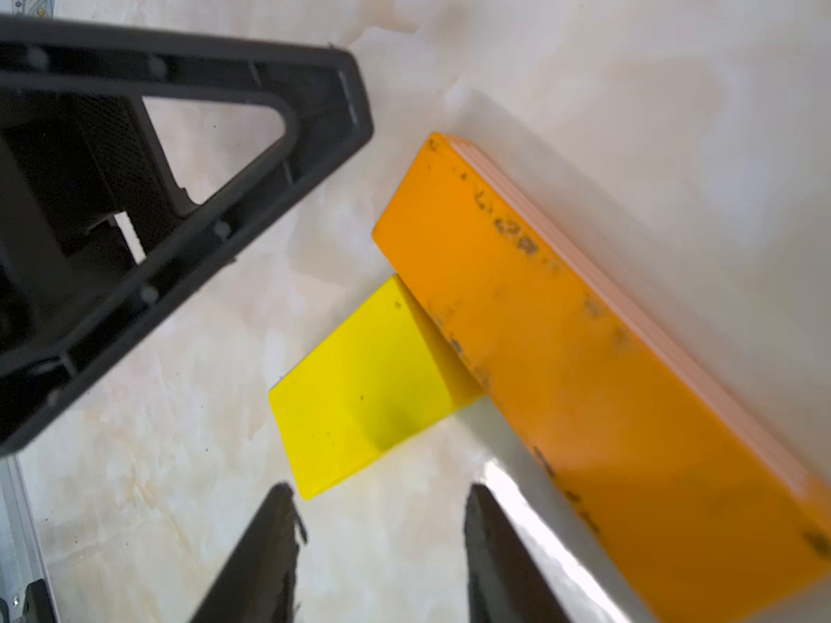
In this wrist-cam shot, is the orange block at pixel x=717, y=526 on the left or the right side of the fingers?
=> Easy: right.
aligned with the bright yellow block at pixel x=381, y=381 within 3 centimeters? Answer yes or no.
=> Yes.
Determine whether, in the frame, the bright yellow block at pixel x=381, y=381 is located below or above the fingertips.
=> The bright yellow block at pixel x=381, y=381 appears above the fingertips in the frame.
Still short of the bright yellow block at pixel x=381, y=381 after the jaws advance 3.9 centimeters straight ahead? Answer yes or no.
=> No.
